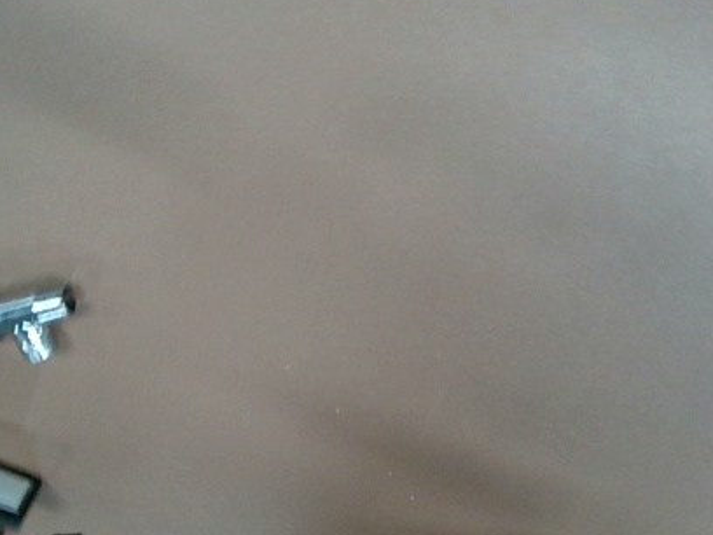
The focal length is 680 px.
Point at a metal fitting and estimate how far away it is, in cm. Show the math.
Location: (25, 315)
Opposite edges: (16, 295), (25, 356)
Apparent size = sqrt((25 - 16)^2 + (356 - 295)^2) = 62 px
Physical size: about 3.5 cm
Depth = focal length * physical size / apparent size = 680 * 3.5 / 62 = 38.4 cm
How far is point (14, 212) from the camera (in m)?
0.355
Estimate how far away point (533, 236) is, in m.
0.360
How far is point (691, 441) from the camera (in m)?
0.421
